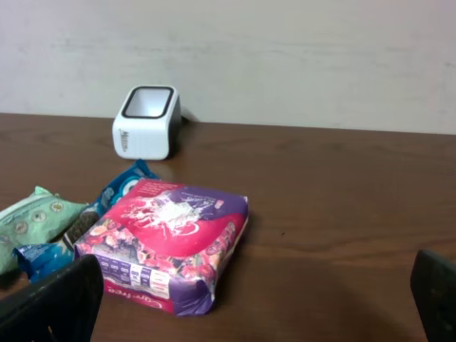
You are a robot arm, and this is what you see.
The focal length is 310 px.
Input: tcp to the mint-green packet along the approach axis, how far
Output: Roughly 18.9 centimeters ahead of the tips.
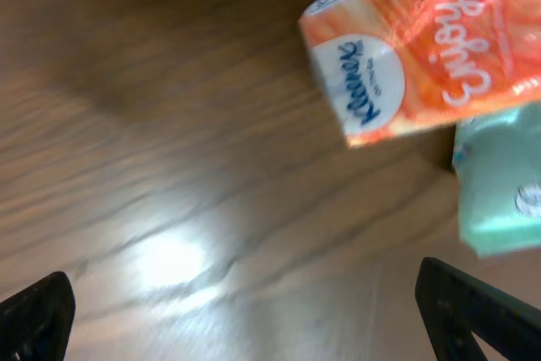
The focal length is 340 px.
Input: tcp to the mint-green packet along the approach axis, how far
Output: Roughly 5.1 centimeters ahead of the tips.
